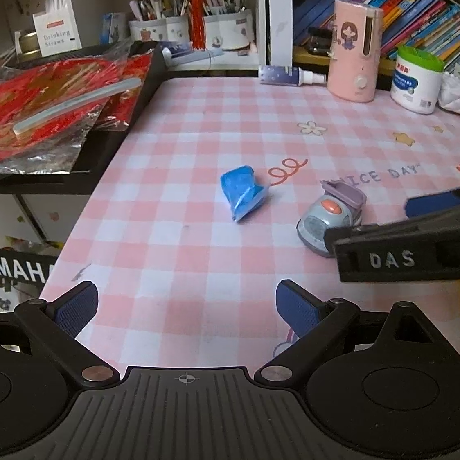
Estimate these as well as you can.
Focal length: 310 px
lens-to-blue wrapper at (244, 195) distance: 10 in.
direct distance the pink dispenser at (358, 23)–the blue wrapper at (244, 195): 13 in.
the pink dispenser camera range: 13 in.
